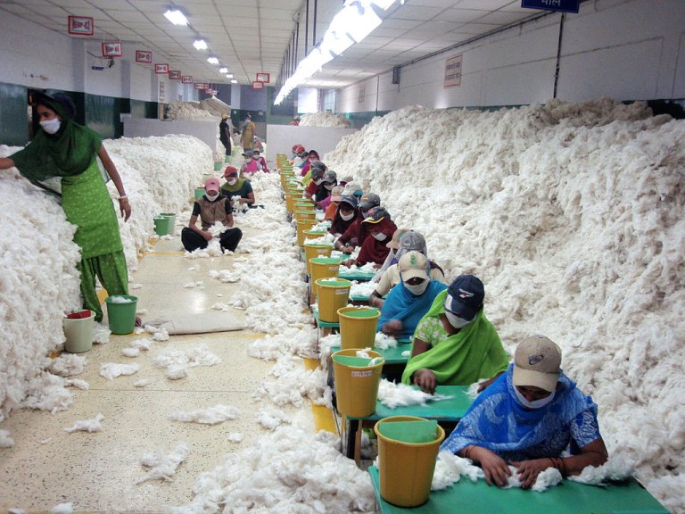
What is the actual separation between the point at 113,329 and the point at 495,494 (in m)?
3.93

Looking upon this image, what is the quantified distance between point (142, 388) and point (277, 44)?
1198cm

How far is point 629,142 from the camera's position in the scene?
457 centimetres

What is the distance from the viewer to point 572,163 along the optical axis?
515 centimetres

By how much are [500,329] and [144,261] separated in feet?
17.0

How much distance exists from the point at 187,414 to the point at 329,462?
4.43 ft

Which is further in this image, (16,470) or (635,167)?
(635,167)

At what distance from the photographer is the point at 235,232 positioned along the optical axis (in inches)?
328

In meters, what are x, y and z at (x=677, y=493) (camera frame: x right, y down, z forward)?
(1.49, 1.05, 2.52)

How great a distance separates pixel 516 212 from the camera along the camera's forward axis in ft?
17.8

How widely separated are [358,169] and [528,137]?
5.62 metres

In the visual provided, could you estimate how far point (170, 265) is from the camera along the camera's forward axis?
7676 millimetres

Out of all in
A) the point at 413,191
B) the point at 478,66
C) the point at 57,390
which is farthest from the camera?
the point at 478,66

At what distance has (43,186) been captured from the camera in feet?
15.8

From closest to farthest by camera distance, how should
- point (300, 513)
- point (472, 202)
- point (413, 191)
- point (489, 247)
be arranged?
point (300, 513)
point (489, 247)
point (472, 202)
point (413, 191)

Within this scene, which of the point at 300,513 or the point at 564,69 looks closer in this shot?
the point at 300,513

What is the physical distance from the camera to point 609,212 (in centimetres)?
433

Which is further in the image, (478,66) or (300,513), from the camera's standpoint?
(478,66)

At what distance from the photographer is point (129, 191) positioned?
7938 mm

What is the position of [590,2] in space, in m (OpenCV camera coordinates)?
(2.85, -2.92, 6.49)

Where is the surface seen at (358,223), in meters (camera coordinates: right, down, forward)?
(0.19, -0.41, 6.91)

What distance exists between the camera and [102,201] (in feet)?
16.2

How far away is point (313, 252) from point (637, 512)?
404 cm
